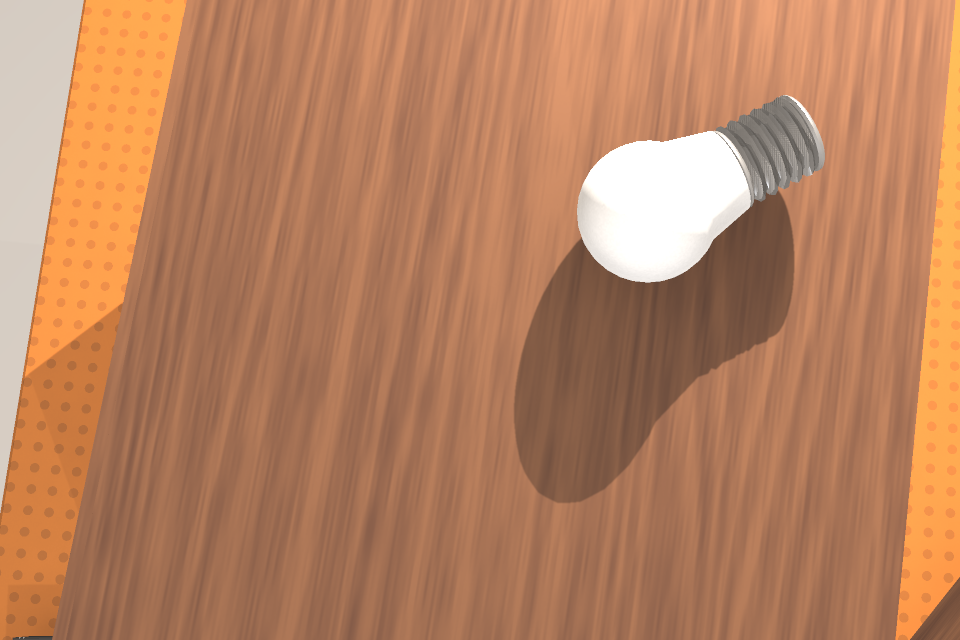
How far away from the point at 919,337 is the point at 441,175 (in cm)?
15.5

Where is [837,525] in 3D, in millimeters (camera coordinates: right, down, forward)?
(106, 61, 415)

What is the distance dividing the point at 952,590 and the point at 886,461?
1.074ft

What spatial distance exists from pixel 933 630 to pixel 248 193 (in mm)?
432

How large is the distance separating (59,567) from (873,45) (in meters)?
0.489

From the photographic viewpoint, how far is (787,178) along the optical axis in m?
0.411

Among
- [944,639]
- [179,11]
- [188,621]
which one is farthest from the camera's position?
[179,11]

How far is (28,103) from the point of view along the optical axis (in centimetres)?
149.5

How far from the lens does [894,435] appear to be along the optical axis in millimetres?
420

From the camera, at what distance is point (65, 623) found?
0.410 m

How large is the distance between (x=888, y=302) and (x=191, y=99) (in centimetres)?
22.7

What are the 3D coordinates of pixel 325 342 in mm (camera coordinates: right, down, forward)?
(-47, 7, 426)

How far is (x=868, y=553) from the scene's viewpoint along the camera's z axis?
41.3 centimetres

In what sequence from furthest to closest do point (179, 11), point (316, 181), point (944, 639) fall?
point (179, 11), point (944, 639), point (316, 181)

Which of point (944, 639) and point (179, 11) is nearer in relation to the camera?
point (944, 639)

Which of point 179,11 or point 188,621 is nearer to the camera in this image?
point 188,621

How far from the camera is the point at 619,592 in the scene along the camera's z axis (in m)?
0.411

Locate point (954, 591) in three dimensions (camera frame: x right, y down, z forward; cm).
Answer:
(24.0, 13.7, 70.5)

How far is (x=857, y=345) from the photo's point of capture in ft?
1.397

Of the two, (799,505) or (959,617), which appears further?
(959,617)

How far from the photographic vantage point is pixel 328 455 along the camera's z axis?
1.376 feet

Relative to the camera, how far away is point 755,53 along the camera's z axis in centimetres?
44.5

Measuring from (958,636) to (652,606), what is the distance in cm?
29.7
